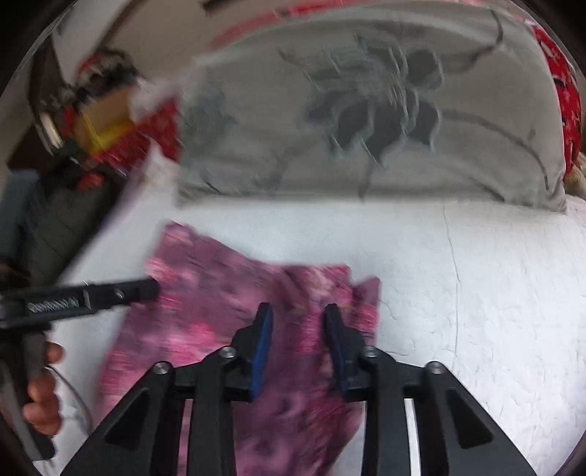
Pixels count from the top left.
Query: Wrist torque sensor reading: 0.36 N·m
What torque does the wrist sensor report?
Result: The wrist sensor reports a torque of 0.36 N·m.
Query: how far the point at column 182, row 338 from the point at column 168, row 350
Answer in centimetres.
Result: 1.5 centimeters
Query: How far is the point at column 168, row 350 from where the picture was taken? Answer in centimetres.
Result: 13.1 centimeters
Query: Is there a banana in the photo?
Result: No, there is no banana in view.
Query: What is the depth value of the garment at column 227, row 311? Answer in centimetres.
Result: 14.6 centimeters
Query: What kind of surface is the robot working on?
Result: It is working on a plain white surface, like a tabletop.
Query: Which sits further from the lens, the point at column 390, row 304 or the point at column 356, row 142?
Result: the point at column 356, row 142
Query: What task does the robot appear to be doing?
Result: It appears to be handling or folding a piece of maroon and pink fabric.
